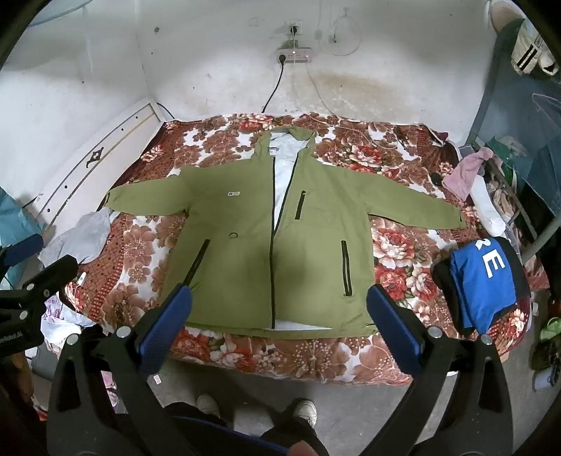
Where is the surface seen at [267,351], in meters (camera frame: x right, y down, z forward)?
(-0.035, 0.310, 0.476)

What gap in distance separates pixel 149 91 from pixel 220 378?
1833 millimetres

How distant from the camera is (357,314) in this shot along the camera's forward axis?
0.533 m

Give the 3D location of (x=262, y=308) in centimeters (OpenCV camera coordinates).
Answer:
(-5.1, 21.7, 54.8)

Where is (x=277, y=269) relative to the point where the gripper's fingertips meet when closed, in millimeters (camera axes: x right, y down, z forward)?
(-13, 88, 500)

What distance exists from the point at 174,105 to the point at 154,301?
1.272m

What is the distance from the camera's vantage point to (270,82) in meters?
1.026

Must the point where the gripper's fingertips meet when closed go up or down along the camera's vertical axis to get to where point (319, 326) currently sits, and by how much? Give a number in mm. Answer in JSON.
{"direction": "down", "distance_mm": 220}

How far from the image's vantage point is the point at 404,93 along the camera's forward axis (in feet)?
2.954

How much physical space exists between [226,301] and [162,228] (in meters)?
0.412

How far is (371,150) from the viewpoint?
1.016 m

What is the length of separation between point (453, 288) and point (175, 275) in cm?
87.6

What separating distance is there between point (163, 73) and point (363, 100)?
4.137 ft

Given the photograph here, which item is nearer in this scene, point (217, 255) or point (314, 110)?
point (217, 255)

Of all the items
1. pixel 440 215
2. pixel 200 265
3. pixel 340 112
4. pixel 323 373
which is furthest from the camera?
pixel 340 112

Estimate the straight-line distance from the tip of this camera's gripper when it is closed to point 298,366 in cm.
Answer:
45.8

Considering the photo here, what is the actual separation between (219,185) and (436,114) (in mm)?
1297

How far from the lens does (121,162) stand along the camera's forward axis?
3.067 ft

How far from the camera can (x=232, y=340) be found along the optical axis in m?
0.490

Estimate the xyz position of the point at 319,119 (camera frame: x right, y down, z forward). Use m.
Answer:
(0.222, -0.619, 1.117)

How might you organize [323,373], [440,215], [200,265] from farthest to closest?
1. [440,215]
2. [200,265]
3. [323,373]

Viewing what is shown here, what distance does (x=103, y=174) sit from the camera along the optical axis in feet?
2.718

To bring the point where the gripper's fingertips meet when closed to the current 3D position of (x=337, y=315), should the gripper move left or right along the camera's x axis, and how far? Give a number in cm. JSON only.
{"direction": "right", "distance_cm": 15.1}

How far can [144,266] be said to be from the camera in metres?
0.635

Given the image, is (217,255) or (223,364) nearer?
(223,364)

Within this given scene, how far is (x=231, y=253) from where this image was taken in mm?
673

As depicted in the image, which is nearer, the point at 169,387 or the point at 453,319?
the point at 453,319
